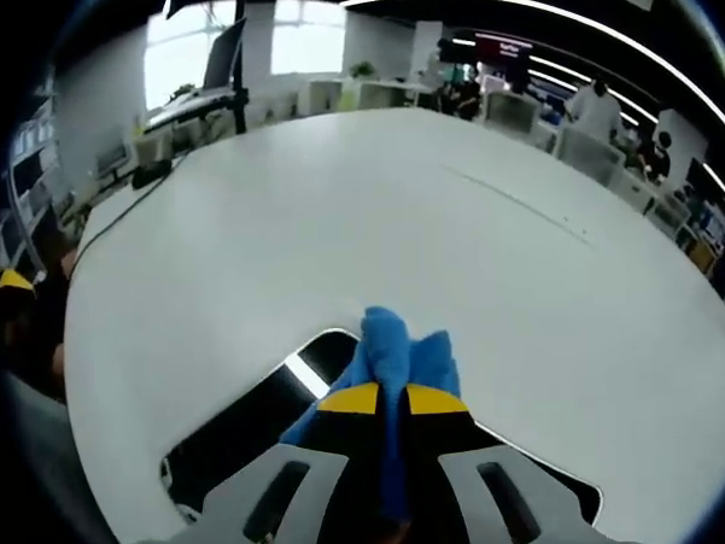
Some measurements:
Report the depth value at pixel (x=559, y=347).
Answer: about 14.6 cm
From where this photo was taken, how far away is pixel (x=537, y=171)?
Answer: about 44.6 cm
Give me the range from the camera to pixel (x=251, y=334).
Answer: about 15.2 cm
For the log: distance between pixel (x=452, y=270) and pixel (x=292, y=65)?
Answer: about 534.2 cm
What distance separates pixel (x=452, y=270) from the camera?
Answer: about 20.2 cm
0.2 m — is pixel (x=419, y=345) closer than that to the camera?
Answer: yes
